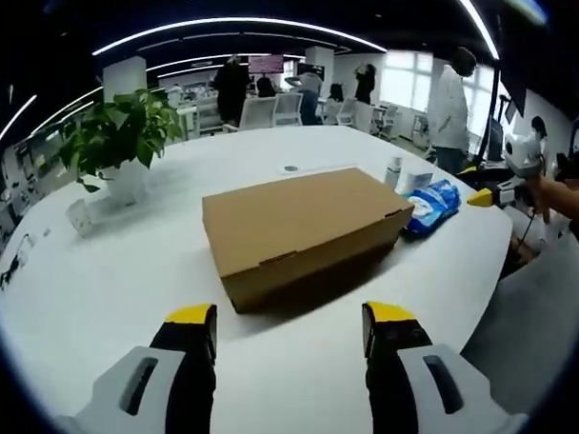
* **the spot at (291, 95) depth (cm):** 241.3
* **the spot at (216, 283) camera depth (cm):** 26.8
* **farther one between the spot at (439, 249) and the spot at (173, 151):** spot at (173, 151)
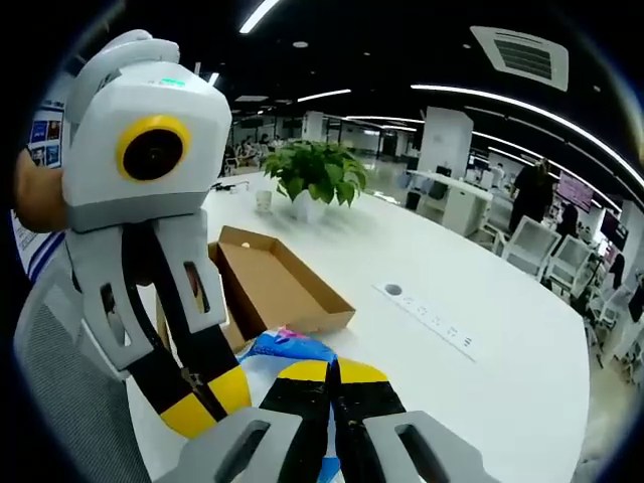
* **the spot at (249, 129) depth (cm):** 516.7
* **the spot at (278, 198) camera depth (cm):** 101.6
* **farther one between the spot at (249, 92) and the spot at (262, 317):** spot at (249, 92)
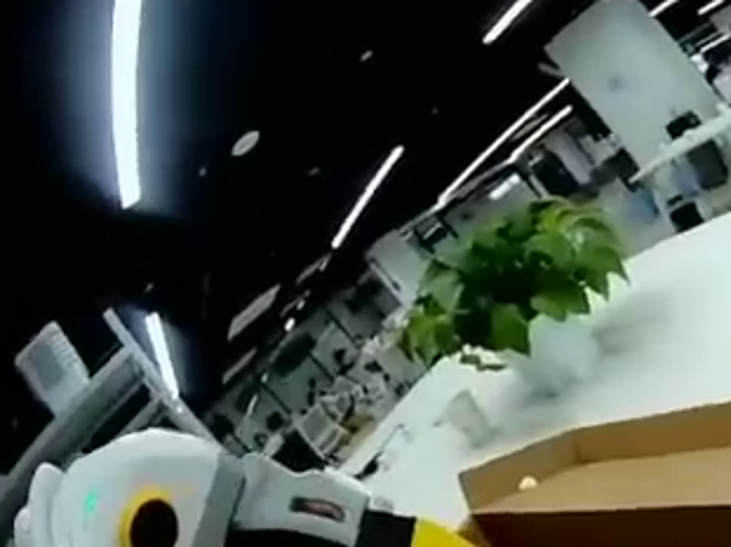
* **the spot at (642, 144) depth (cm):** 488.3
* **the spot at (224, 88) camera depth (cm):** 290.5
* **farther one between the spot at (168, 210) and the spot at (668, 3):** spot at (668, 3)
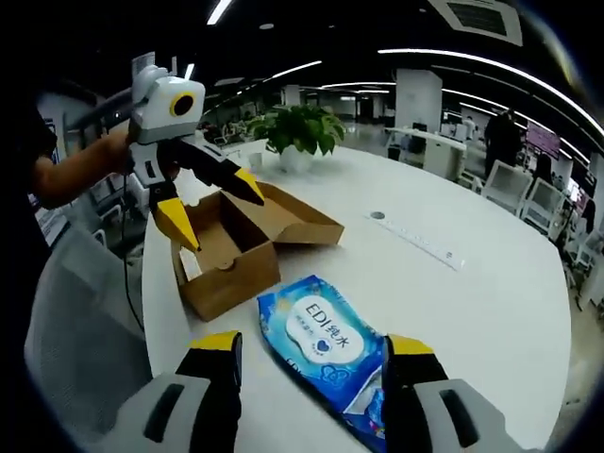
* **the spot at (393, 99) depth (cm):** 423.5
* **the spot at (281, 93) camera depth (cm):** 506.7
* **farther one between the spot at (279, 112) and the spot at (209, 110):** spot at (209, 110)
